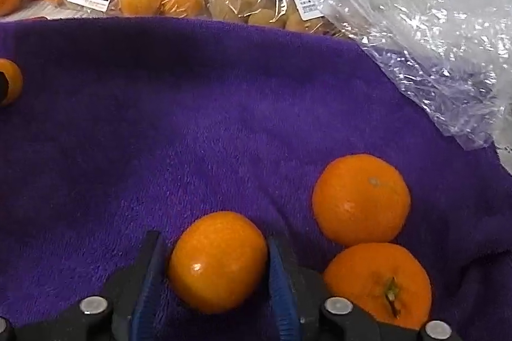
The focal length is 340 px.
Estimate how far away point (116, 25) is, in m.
0.185
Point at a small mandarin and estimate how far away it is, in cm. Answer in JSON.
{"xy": [217, 261], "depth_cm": 10.3}
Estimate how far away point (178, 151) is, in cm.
16.4
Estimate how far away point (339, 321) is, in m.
0.071
